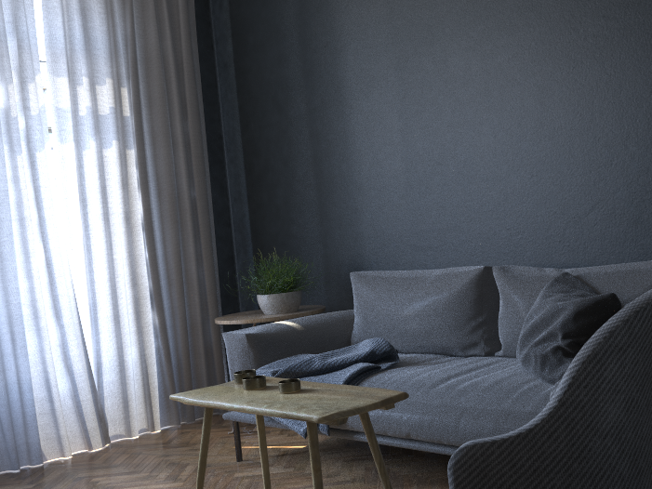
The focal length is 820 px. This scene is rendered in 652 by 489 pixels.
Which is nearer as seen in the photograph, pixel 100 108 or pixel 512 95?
pixel 512 95

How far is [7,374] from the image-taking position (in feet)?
13.8

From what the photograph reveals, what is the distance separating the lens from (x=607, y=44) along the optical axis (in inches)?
128

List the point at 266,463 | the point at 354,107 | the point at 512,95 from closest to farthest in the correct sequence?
the point at 266,463 < the point at 512,95 < the point at 354,107

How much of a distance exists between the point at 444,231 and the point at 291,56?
59.1 inches

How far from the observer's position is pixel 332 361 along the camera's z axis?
3460 mm

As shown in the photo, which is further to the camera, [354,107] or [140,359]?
[140,359]

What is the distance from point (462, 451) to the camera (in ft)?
5.06

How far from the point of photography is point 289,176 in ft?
16.0

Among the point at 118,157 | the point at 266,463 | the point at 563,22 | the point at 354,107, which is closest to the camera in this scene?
the point at 266,463

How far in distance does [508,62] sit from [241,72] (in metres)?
2.05

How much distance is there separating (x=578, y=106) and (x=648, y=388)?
2036 mm

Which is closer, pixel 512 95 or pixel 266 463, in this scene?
pixel 266 463

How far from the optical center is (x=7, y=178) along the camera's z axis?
168 inches

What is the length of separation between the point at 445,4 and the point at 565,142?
944 millimetres

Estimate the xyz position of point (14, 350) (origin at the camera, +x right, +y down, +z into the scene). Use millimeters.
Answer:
(-1535, 519, 4220)

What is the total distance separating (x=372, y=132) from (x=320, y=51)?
62 centimetres

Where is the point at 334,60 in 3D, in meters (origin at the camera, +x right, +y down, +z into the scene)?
(0.05, -1.01, 4.49)

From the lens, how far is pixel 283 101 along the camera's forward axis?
15.9ft

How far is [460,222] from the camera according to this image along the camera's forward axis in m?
3.91

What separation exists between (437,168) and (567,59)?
0.87 meters

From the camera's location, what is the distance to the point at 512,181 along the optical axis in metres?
3.66

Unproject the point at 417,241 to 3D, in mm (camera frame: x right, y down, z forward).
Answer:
(460, -17, 4138)
